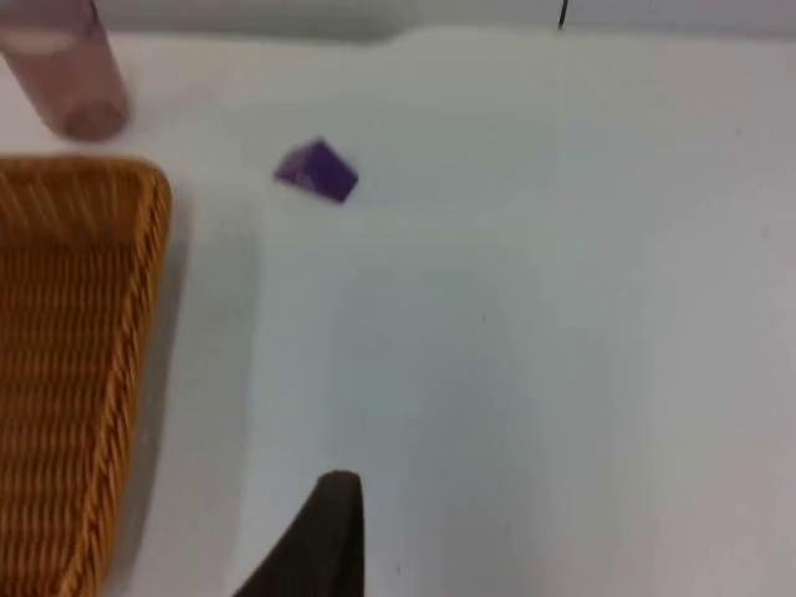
<question>how far is the cup seen at (x=69, y=69) from the block seen at (x=317, y=171) in real life
Options: 17.5 centimetres | 9.7 centimetres | 31.7 centimetres | 5.3 centimetres</question>
<answer>17.5 centimetres</answer>
<question>Please tell me how long the block is.
Options: 5.7 centimetres | 8.2 centimetres</question>
<answer>5.7 centimetres</answer>
<question>Ignore everything else; how wide is the block?
Options: 3.6 centimetres | 2.3 centimetres</question>
<answer>3.6 centimetres</answer>
